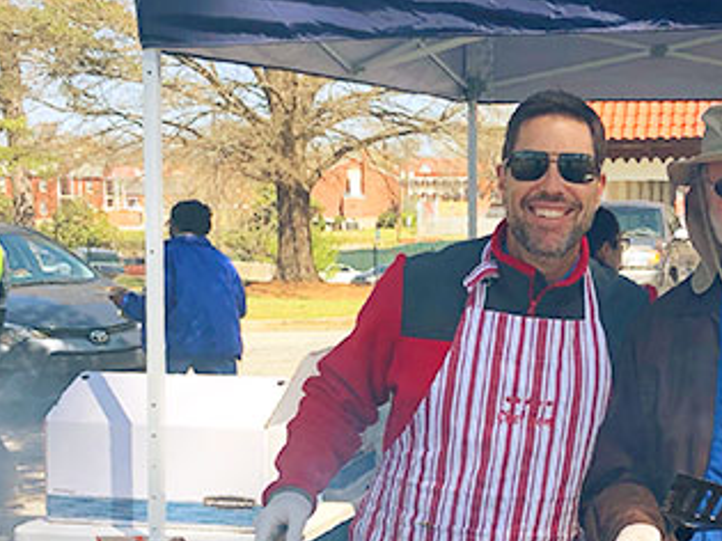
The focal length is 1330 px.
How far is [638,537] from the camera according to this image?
1869mm

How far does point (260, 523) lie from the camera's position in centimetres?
224

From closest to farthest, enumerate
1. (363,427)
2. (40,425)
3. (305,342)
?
(363,427) → (40,425) → (305,342)

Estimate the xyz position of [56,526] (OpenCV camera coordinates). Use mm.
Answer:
(-743, 633, 3447)

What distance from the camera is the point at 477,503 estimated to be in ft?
7.07

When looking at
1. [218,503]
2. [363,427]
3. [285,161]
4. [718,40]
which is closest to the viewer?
[363,427]

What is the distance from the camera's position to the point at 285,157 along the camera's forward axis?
19747 millimetres

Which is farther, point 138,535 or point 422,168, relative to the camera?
point 422,168

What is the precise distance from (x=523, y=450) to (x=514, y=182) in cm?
44

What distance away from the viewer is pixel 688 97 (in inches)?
194

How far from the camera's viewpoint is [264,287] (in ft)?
68.5

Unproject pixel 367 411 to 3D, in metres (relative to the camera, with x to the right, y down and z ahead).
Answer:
(0.02, 0.25, 2.36)

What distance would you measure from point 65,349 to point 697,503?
291 inches

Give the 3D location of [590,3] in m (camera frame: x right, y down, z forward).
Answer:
(0.44, -0.51, 2.51)

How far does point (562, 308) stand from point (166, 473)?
4.70 feet

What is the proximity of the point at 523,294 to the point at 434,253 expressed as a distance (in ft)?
0.59

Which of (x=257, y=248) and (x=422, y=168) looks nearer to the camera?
(x=422, y=168)

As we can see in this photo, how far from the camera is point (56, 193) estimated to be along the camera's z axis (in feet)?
95.4

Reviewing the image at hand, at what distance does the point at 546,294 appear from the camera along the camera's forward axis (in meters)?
2.19

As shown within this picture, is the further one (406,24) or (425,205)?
(425,205)

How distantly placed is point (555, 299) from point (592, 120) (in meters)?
0.30

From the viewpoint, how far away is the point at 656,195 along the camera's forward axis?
1819 cm

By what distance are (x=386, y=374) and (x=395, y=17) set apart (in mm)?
752
